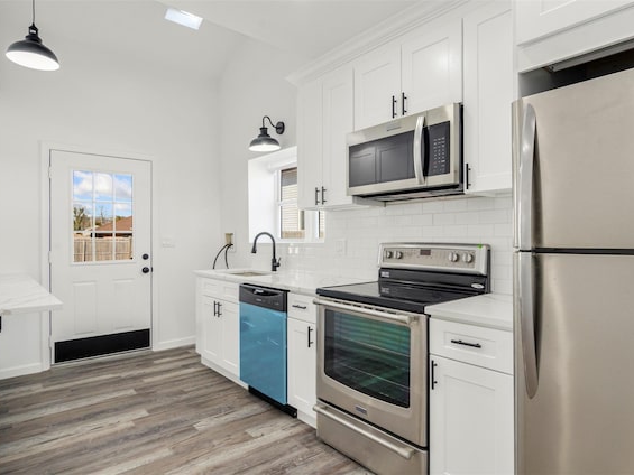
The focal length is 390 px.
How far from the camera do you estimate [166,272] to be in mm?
4473

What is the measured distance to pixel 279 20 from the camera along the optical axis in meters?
2.46

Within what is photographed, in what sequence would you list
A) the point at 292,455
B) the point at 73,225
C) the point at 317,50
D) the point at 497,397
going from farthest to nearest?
the point at 73,225, the point at 317,50, the point at 292,455, the point at 497,397

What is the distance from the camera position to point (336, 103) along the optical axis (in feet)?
9.23

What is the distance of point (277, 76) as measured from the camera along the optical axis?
12.7 ft

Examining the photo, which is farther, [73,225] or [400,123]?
[73,225]

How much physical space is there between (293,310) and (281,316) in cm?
13

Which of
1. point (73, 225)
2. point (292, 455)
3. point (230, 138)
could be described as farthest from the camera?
point (230, 138)

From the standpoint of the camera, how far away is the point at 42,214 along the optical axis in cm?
370

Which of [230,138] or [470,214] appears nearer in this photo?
[470,214]

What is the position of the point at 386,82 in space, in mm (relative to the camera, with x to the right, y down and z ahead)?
(434, -970, 2447)

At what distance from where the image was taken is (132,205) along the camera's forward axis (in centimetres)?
428

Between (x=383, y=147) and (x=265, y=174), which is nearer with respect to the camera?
(x=383, y=147)

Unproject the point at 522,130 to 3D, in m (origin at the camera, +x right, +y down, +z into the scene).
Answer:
(0.68, -0.36, 1.30)

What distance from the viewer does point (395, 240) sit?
275 centimetres

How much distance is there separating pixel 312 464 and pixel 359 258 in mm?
1441

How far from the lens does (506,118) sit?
1879 mm

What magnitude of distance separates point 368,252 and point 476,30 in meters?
1.57

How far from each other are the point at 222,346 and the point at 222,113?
2.84m

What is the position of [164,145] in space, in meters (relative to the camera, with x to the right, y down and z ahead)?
(-1.74, -1.06, 4.47)

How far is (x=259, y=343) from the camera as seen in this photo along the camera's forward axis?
292 cm

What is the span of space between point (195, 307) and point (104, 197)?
4.93 ft

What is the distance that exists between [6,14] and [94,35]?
0.70 metres
